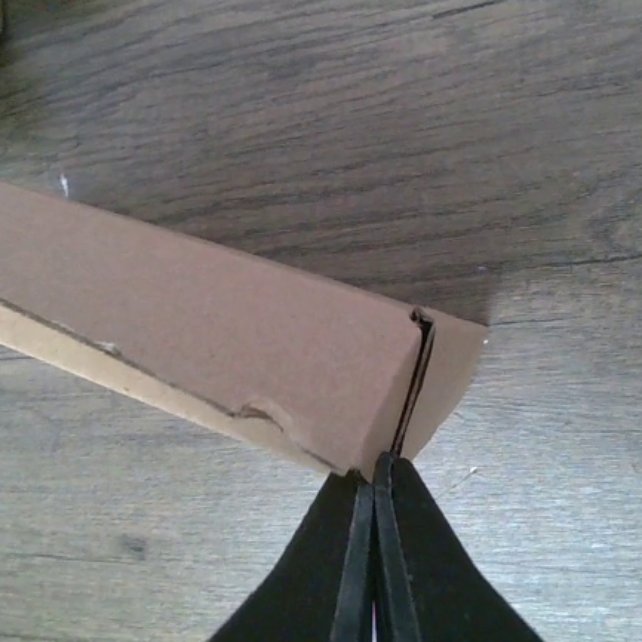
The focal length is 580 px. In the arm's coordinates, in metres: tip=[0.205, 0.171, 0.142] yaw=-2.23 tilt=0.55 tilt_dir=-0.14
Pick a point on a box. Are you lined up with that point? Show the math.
Box: pixel (190, 316)
Where the gripper would land: (474, 387)
Error right in the image ≈ -0.031 m
Error up in the image ≈ 0.029 m
Image right, in the arm's axes = (cos(yaw), sin(yaw)) = (cos(-2.23), sin(-2.23)) = (-0.612, -0.790)
Image up, in the arm's axes = (-sin(yaw), cos(yaw)) = (0.790, -0.612)
Move = error right × image right + error up × image up = -0.031 × (-0.612, -0.790) + 0.029 × (0.790, -0.612) = (0.042, 0.007) m
New position = tip + move = (0.205, 0.171) + (0.042, 0.007) = (0.247, 0.178) m
Distance to move = √(0.042² + 0.007²) = 0.043 m
Lined up (within 0.02 m)? 0.043 ≥ 0.02, so no
